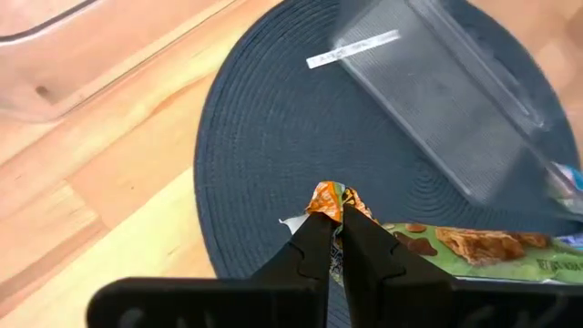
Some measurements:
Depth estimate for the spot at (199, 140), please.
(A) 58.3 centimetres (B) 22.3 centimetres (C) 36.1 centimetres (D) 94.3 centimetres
(B) 22.3 centimetres
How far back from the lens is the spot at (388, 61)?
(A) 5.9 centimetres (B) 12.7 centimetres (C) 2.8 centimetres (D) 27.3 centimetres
(D) 27.3 centimetres
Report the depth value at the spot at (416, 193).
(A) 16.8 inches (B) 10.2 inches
(B) 10.2 inches
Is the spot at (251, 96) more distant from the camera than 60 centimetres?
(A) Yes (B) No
(B) No
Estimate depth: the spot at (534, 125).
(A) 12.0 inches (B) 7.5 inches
(A) 12.0 inches
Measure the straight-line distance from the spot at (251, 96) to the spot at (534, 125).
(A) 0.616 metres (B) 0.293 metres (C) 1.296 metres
(B) 0.293 metres
